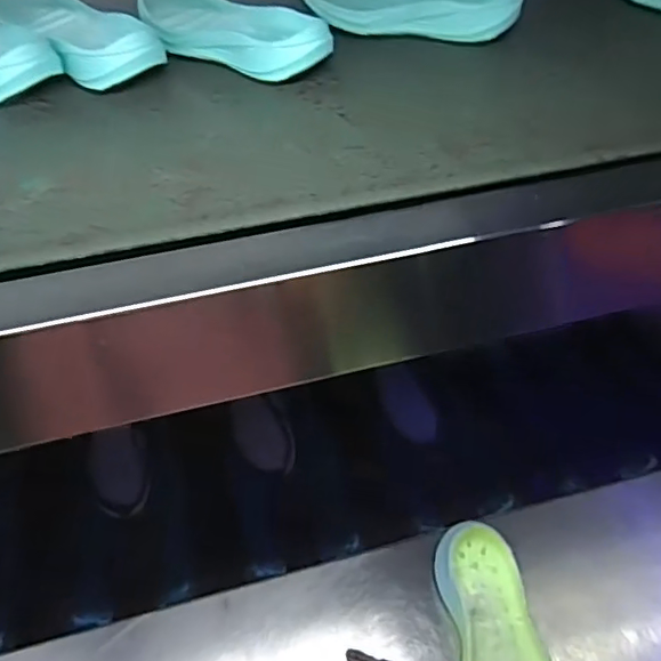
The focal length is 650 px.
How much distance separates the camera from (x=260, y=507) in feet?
2.550

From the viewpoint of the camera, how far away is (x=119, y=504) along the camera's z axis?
2.463 ft

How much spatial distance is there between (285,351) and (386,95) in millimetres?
385

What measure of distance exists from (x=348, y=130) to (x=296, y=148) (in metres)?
0.044

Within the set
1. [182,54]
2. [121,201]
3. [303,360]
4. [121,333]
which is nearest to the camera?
[121,201]

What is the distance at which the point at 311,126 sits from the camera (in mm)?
479

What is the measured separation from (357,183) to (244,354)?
1.390 feet

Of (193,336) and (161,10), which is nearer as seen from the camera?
(161,10)

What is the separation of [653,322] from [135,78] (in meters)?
0.700

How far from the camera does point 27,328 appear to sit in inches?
12.99

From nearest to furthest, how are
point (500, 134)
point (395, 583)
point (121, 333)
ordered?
point (500, 134), point (395, 583), point (121, 333)

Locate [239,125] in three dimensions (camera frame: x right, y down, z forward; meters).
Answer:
(-0.068, -0.152, 0.479)

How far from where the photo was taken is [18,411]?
2.276 feet

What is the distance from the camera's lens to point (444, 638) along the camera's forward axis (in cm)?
63.0

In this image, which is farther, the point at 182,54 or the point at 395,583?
the point at 395,583

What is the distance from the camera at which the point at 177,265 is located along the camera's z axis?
0.360 meters

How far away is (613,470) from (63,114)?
736 millimetres

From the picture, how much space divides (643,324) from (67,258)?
745mm

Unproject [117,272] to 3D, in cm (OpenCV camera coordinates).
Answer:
(-11.9, -3.2, 35.8)

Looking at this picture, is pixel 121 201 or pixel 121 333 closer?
pixel 121 201

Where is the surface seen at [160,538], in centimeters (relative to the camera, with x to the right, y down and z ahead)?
(-19.8, 24.1, 74.4)

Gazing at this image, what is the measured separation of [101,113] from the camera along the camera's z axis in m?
0.490

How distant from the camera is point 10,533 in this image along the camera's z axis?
74.6 cm
